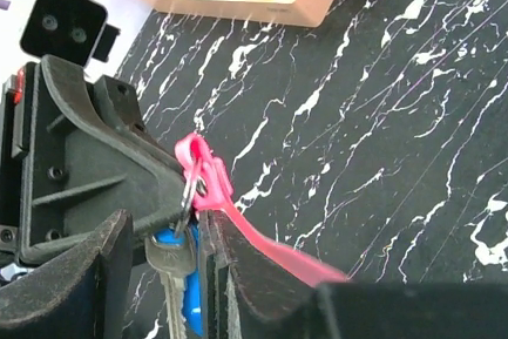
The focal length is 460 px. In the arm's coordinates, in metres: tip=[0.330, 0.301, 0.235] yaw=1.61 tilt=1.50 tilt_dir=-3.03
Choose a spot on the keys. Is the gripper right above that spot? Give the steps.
Keys: pixel (171, 290)
Where the gripper would land: (432, 329)
Offset right in the image ≈ -0.026 m
Offset up in the image ≈ -0.012 m (measured in the arm's xy plane; from this camera angle, the point appears above the landing spot)
Image right, in the arm's axes = (cos(yaw), sin(yaw)) = (cos(1.61), sin(1.61)) = (-0.039, 0.999)
Image up, in the arm's axes = (-sin(yaw), cos(yaw)) = (-0.999, -0.039)
Move = offset right · image right + offset up · image up = -0.026 · (-0.039, 0.999) + (-0.012) · (-0.999, -0.039) = (0.013, -0.026) m
New position = tip + move = (0.330, 0.301) + (0.013, -0.026) = (0.343, 0.275) m
Length of the move = √(0.013² + (-0.026)²) = 0.029 m
Lined up (within 0.02 m)? 0.029 ≥ 0.02, so no
